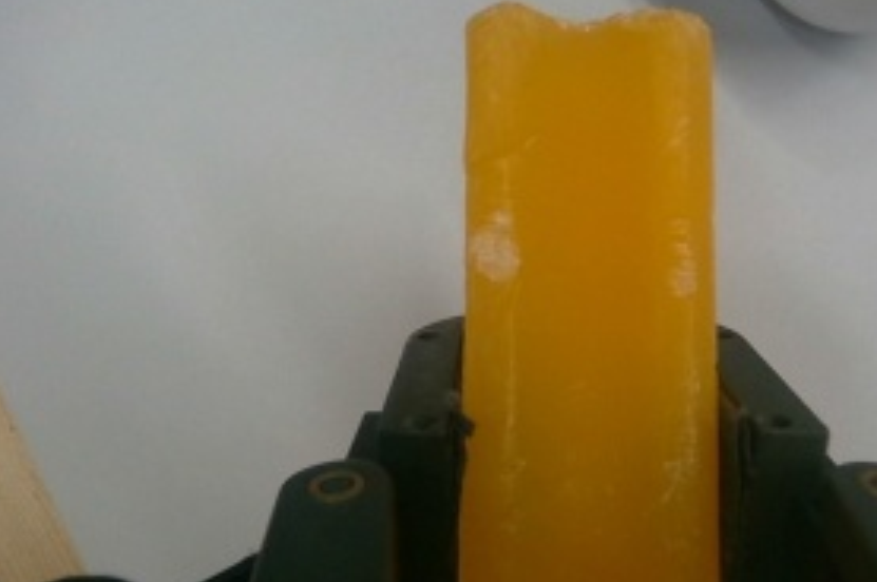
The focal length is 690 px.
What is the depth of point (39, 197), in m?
0.205
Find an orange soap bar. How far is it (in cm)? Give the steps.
Position in the image: (590, 359)
Edge pixels: (463, 359), (713, 359)
Apparent size = 713 - 463 = 250 px
Physical size: about 3.0 cm
Depth = focal length * physical size / apparent size = 690 * 3.0 / 250 = 8.3 cm
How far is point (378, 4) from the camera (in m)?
0.228
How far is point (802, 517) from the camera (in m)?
0.076
